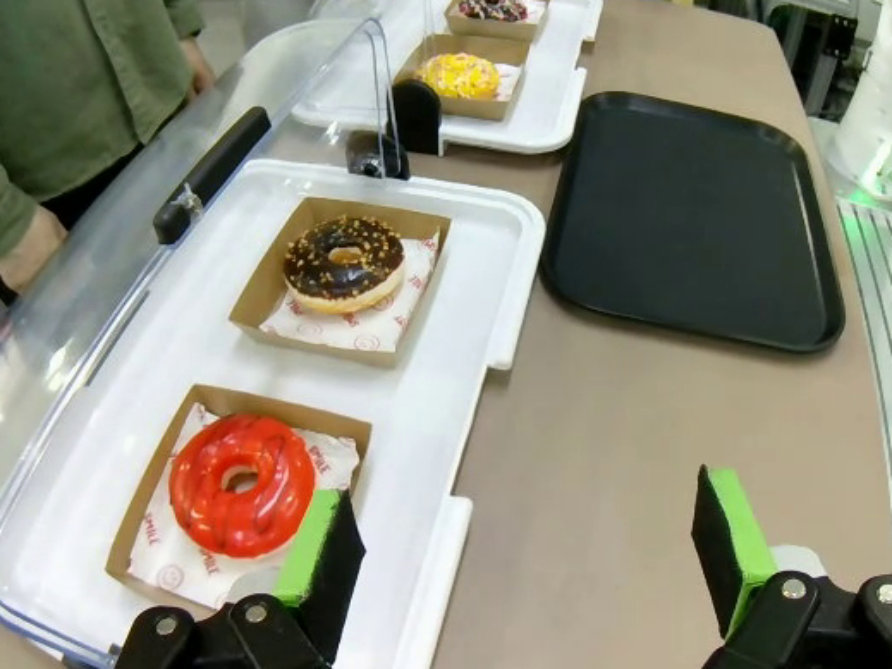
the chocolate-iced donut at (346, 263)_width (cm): 9.0
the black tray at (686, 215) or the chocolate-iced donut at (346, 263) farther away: black tray
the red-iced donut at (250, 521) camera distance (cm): 31.7
